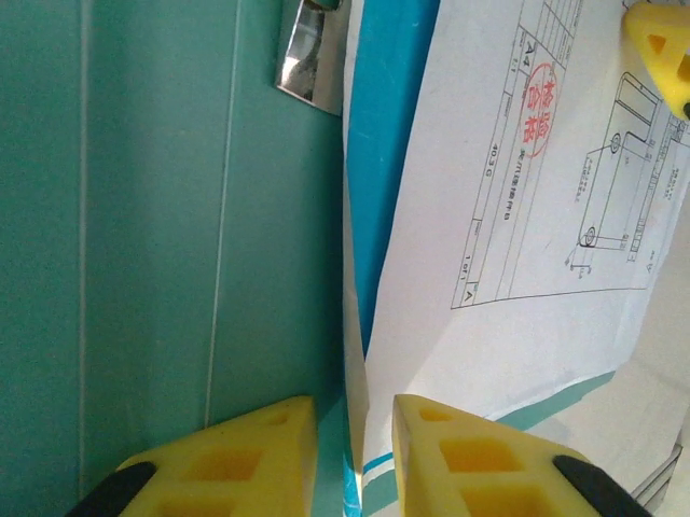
(1) Would the left-right distance between the red stamp and the silver clip start shrinking if the red stamp rolled toward the left of the picture?
Solution: yes
(2) Filling the blank in 'the red stamp is to the ___ of the silver clip', which word makes it true, left or right?
Solution: right
